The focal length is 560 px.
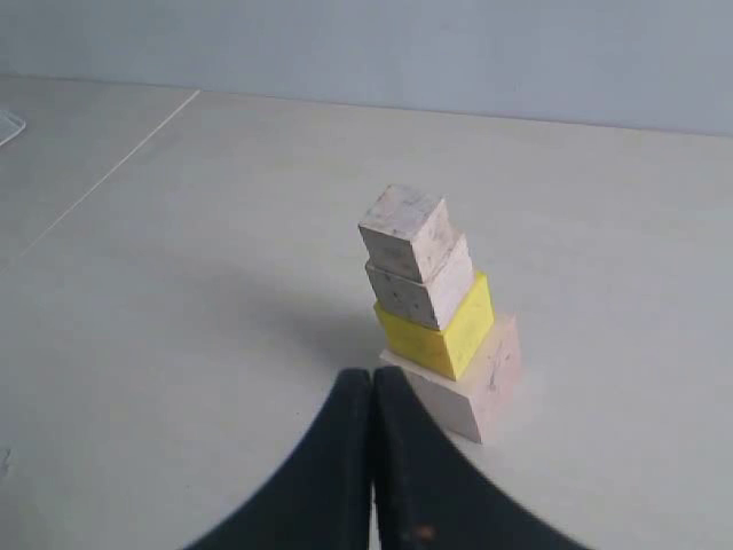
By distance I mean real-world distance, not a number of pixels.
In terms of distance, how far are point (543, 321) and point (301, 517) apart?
18.95 inches

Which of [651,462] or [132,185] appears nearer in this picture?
[651,462]

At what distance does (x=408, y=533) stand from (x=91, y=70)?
1.31m

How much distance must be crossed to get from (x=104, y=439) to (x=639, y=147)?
64.3 cm

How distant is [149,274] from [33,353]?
0.524ft

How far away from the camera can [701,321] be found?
475 mm

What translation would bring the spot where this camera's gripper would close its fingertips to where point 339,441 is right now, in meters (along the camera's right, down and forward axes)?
(-0.005, -0.005, -0.033)

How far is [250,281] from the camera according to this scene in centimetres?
66.6

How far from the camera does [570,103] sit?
2.181 ft

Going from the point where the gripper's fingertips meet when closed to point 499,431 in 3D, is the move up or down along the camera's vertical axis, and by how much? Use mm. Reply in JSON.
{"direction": "down", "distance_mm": 111}

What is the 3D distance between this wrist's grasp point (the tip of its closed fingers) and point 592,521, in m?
0.36

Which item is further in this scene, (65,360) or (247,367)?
(65,360)

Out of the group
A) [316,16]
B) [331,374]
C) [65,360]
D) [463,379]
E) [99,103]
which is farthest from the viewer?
[99,103]

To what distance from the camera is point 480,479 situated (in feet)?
0.25

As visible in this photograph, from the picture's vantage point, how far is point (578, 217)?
1.923 ft

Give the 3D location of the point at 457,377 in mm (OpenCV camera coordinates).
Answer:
(68, 91, 411)

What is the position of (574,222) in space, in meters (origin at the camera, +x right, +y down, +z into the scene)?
(0.216, -0.031, 0.583)

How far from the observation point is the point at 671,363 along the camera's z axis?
1.503 ft

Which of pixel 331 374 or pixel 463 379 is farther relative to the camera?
pixel 331 374

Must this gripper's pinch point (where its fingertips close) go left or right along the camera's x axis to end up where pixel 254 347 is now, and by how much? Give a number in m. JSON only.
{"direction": "left", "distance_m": 0.117}

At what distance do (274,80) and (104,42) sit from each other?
39.7cm

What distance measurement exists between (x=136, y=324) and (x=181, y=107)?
0.48m

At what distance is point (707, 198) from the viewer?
0.56 m

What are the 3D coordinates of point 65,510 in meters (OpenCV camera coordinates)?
(-0.278, 0.240, 0.531)

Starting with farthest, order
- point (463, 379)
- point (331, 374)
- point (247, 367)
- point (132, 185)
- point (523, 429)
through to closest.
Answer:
point (132, 185)
point (247, 367)
point (331, 374)
point (523, 429)
point (463, 379)

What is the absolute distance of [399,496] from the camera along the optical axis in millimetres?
73

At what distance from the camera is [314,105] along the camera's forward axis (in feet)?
2.89
